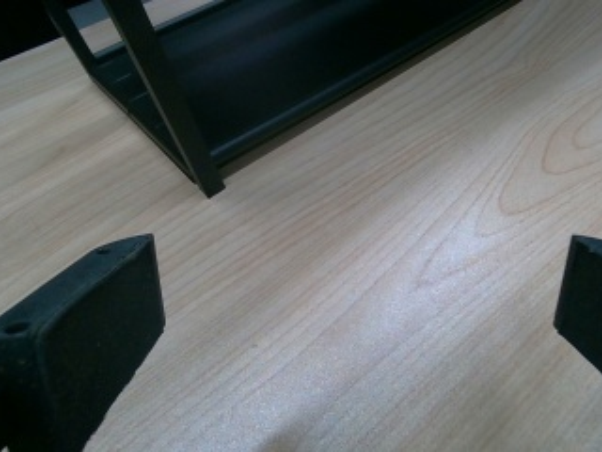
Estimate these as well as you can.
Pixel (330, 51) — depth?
21.6 centimeters

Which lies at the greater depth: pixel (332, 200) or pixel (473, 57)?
Pixel (473, 57)

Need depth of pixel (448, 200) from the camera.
13.7 centimeters

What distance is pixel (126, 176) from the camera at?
19.0 centimeters

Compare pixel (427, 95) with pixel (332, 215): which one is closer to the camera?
Pixel (332, 215)

